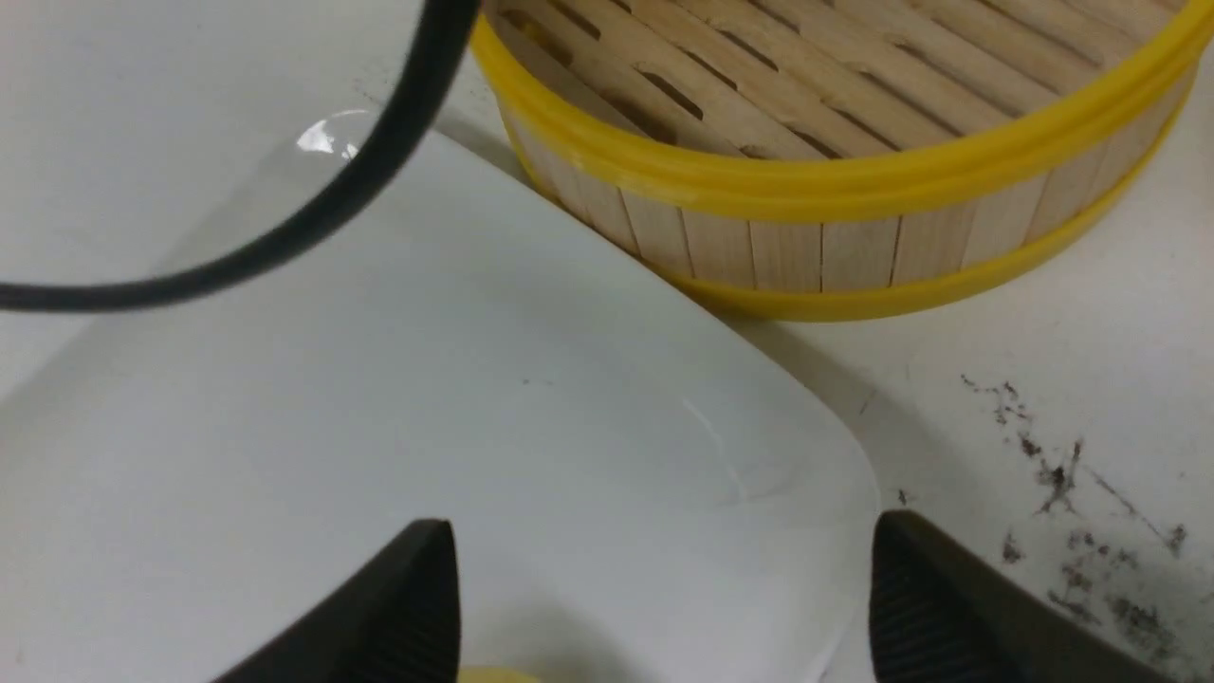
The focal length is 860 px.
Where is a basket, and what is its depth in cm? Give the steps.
Position in the image: (709, 110)
Opposite edges: (522, 159), (1147, 159)
Apparent size = 1147 - 522 = 625 px
True size ~ 17.7 cm
Distance from the camera = focal length * true size / apparent size = 860 * 17.7 / 625 = 24.4 cm
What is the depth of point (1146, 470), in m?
0.224
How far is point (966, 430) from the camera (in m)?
0.237
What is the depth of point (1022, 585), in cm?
21.7
